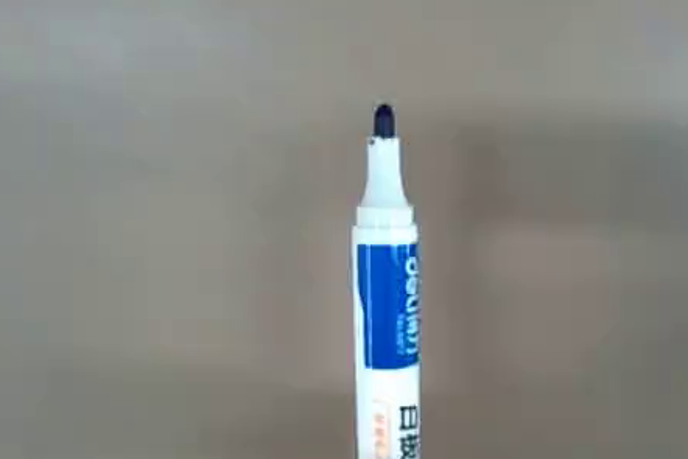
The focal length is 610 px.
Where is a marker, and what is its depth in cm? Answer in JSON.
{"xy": [385, 232], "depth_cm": 12.7}
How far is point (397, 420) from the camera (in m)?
0.135
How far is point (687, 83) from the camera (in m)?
0.188
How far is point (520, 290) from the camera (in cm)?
20.5
